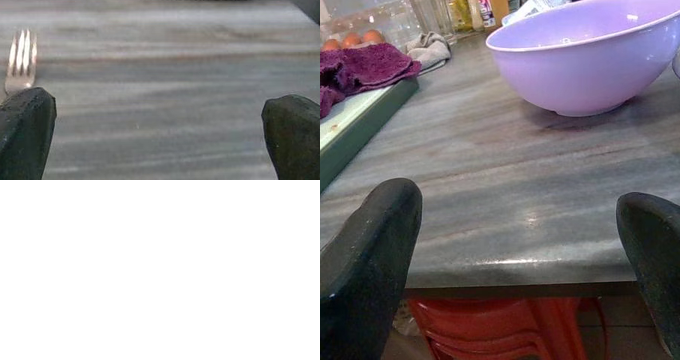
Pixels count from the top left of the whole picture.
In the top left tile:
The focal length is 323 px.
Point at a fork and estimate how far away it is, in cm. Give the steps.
Position in the image: (22, 58)
Edge pixels: (8, 60), (36, 63)
Size in pixels = √((36 - 8)² + (63 - 60)²) = 28 px
Actual size ≈ 2.6 cm
Distance from the camera = focal length × actual size / size in pixels = 323 × 2.6 / 28 = 30.0 cm
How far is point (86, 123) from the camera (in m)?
0.22
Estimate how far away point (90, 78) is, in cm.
27.3
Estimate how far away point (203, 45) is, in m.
0.33
